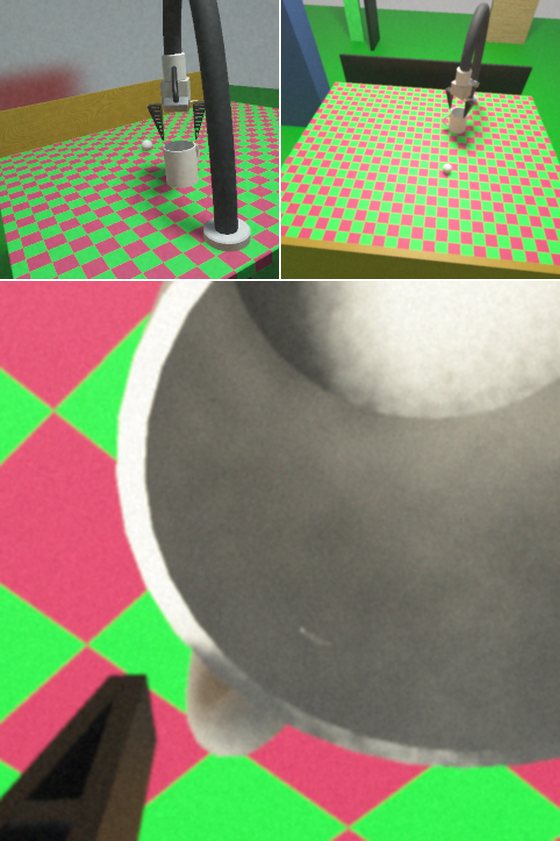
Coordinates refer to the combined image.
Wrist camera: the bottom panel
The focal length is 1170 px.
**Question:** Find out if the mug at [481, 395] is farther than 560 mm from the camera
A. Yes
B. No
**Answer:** B

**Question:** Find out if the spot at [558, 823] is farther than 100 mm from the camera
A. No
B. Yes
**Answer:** B

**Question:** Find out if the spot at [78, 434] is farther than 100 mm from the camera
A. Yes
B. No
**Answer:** A

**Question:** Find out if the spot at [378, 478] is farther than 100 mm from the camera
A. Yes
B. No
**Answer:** A

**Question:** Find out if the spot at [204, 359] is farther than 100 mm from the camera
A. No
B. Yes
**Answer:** B

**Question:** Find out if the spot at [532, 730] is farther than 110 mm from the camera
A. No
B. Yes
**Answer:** B

